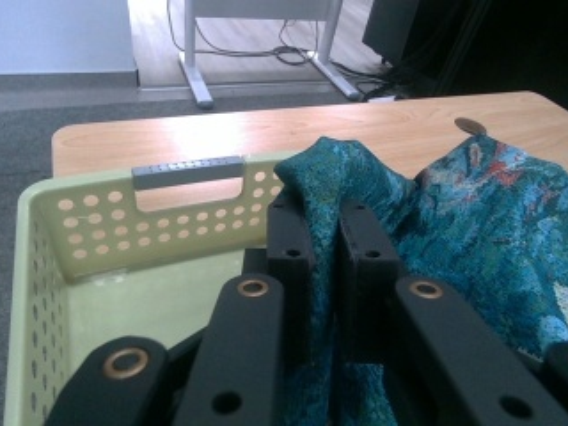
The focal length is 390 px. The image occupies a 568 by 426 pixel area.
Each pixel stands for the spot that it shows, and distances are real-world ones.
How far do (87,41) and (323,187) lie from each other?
1.75 metres

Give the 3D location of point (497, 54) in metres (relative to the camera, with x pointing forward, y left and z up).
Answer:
(1.526, -0.850, 0.632)

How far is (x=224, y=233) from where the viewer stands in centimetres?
31.7

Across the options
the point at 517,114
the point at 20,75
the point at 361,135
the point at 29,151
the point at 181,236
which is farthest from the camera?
the point at 20,75

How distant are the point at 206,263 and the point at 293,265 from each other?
0.24 metres

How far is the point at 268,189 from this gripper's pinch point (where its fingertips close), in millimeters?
197

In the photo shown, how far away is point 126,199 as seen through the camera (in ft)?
0.85

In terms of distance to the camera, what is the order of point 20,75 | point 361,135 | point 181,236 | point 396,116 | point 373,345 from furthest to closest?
point 20,75
point 396,116
point 361,135
point 181,236
point 373,345

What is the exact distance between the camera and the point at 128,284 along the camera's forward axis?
284 mm

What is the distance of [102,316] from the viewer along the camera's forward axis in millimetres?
263

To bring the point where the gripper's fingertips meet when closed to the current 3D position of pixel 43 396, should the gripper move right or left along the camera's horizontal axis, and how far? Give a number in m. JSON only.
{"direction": "left", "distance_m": 0.121}

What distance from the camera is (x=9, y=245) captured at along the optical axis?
1.01 metres

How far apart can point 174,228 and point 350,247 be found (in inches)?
9.14

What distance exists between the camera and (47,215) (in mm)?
238

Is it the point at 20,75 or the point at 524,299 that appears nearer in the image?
the point at 524,299

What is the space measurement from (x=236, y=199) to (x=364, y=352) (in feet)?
0.76

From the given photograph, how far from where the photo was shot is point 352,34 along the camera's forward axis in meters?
2.59

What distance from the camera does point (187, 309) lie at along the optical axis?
10.94 inches

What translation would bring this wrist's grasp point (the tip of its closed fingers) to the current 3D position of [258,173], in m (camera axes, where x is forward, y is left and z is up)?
(0.180, 0.029, 0.037)

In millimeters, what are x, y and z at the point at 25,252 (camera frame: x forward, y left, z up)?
(196, 134, -21)

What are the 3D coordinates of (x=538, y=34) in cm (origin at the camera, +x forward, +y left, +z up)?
(139.9, -92.8, 65.0)

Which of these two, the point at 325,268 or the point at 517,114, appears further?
the point at 517,114

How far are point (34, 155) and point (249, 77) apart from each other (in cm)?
105.0

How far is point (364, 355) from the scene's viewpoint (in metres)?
0.08

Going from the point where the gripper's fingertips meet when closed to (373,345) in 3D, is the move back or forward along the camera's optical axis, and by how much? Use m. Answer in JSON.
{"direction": "back", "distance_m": 0.033}

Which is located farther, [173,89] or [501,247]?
[173,89]

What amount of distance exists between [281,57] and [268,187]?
2.04 metres
